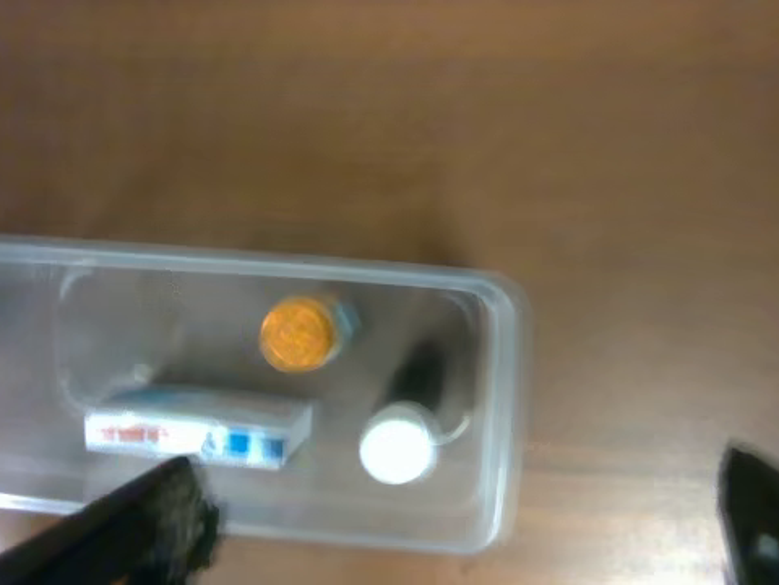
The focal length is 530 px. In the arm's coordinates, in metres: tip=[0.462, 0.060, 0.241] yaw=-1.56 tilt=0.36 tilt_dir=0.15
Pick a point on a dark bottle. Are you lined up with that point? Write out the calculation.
Dark bottle: at (398, 447)
Going straight down, the gripper lands at: (463, 318)
Offset right in the image ≈ -0.026 m
Offset up in the image ≈ -0.044 m
Image right, in the arm's axes = (cos(yaw), sin(yaw)) = (cos(-1.56), sin(-1.56)) = (0.011, -1.000)
Image up, in the arm's axes = (-sin(yaw), cos(yaw)) = (1.000, 0.011)
Move = offset right × image right + offset up × image up = -0.026 × (0.011, -1.000) + (-0.044) × (1.000, 0.011) = (-0.044, 0.026) m
New position = tip + move = (0.462, 0.060) + (-0.044, 0.026) = (0.418, 0.086) m
Distance to move = √((-0.044)² + 0.026²) = 0.051 m
Lined up (within 0.02 m)? 0.051 ≥ 0.02, so no
